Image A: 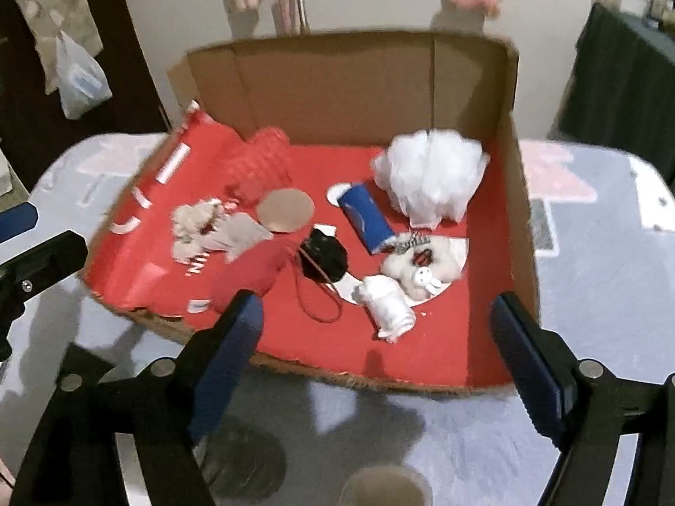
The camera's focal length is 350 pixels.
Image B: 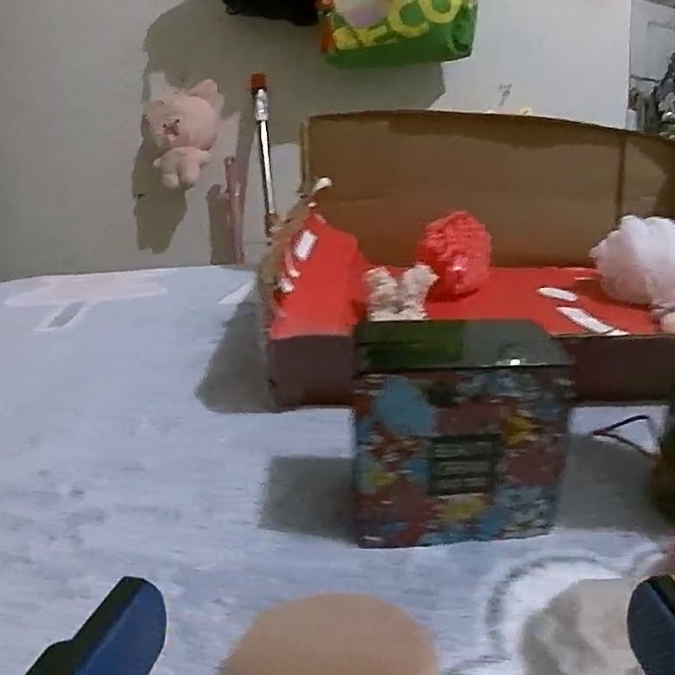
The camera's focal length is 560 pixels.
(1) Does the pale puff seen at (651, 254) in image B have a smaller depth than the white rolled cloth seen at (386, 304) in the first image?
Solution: no
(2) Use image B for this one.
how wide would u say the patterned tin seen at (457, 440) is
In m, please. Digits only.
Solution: 0.066
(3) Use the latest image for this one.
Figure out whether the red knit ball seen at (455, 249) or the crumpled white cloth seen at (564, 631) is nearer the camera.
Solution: crumpled white cloth
